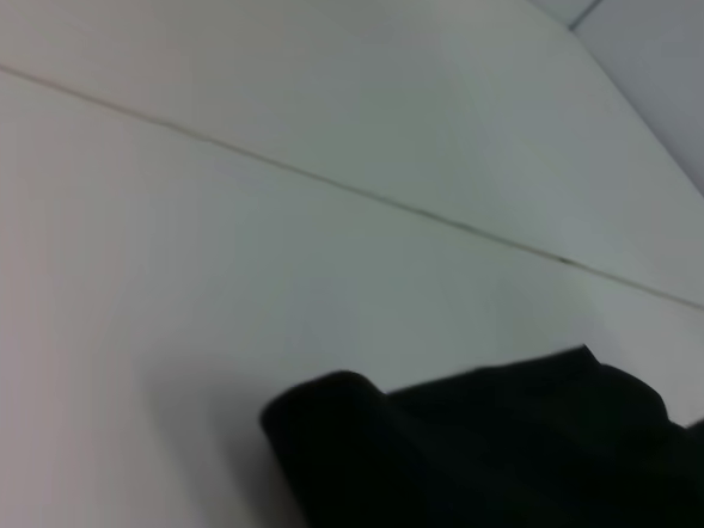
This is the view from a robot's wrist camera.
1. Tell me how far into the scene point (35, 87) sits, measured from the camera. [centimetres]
~25.7 cm
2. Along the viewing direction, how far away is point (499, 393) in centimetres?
~31.1 cm
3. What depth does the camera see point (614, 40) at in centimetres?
~100.5 cm
